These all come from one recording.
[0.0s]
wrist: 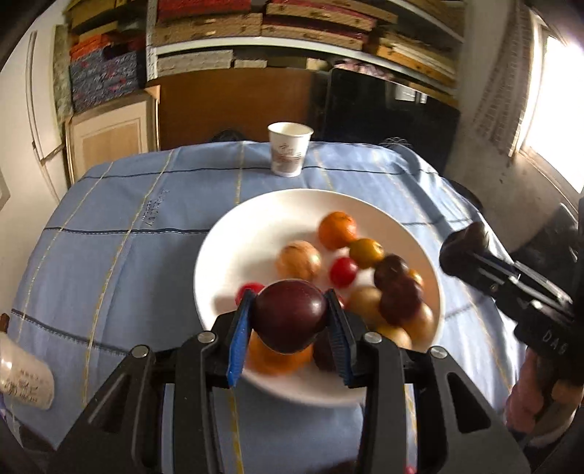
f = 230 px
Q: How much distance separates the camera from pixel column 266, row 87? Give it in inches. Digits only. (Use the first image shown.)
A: 36.5
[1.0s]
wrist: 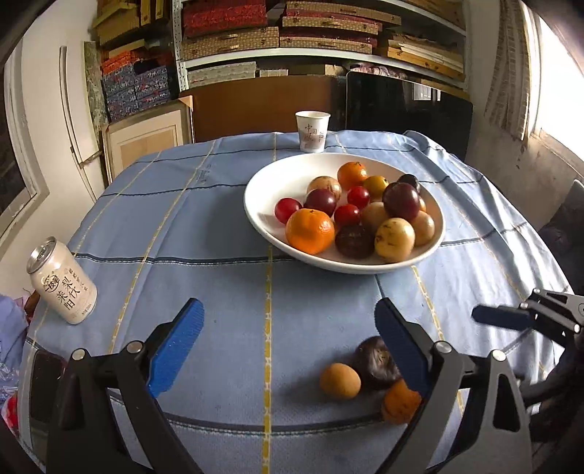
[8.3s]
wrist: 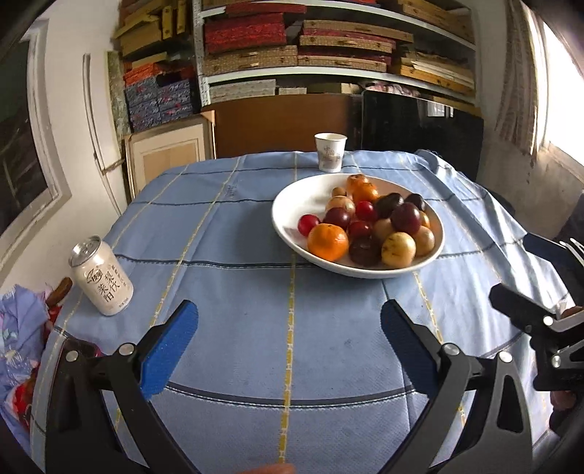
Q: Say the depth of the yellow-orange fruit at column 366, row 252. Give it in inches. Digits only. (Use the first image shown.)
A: 8.8
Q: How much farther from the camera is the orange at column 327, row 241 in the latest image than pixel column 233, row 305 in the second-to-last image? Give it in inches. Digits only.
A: 1.9
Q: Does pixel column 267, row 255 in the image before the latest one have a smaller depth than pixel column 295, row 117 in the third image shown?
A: Yes.
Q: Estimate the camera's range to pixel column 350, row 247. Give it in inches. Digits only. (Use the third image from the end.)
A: 9.3
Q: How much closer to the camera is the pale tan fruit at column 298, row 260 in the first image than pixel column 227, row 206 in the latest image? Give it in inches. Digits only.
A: 7.5
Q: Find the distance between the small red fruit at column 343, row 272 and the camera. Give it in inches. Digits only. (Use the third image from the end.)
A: 8.4
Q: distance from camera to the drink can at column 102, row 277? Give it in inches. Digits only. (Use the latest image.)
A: 7.3
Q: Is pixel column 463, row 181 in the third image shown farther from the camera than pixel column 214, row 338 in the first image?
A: Yes.
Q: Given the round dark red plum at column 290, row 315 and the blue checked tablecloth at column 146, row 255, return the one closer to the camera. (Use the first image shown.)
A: round dark red plum
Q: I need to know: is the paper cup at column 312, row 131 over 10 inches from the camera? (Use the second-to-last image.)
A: Yes.
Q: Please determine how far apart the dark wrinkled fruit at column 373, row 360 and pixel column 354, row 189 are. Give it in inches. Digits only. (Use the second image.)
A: 8.1
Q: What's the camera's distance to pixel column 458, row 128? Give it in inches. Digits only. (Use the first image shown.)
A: 42.2
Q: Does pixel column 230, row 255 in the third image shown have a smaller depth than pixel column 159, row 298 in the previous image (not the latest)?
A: No.
